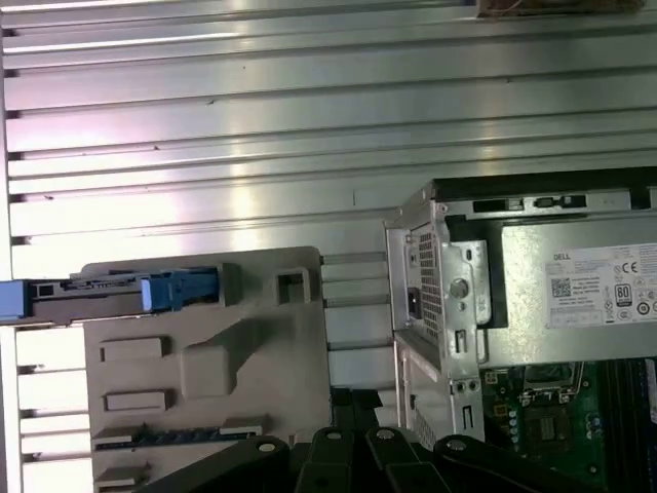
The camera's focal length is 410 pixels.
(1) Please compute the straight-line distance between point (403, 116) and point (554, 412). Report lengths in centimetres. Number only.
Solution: 30.0
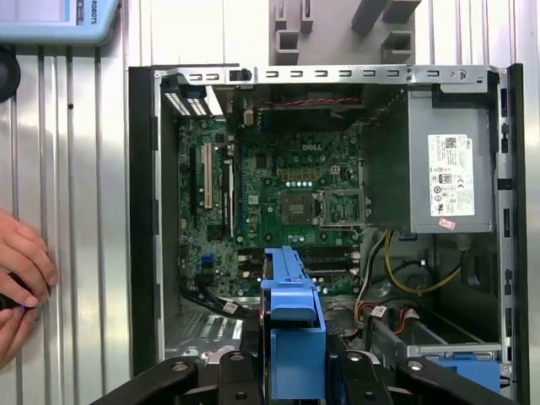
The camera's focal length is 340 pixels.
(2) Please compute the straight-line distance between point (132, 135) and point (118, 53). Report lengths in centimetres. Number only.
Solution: 25.3
